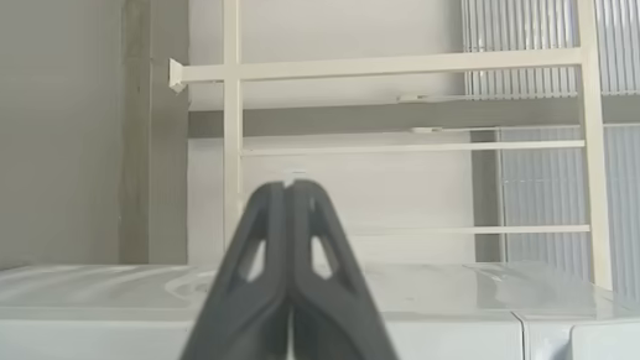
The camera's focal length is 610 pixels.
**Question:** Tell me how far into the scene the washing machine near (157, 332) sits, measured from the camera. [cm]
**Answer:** 50.8 centimetres.

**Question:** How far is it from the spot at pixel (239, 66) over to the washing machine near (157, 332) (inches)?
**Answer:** 30.3 inches.

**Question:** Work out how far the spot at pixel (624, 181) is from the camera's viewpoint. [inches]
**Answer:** 46.7 inches.

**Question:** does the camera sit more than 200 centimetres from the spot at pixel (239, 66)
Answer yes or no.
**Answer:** No.

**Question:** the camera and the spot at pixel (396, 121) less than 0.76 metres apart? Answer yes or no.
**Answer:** No.

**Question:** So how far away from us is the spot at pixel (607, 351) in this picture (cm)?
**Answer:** 46.4 centimetres.

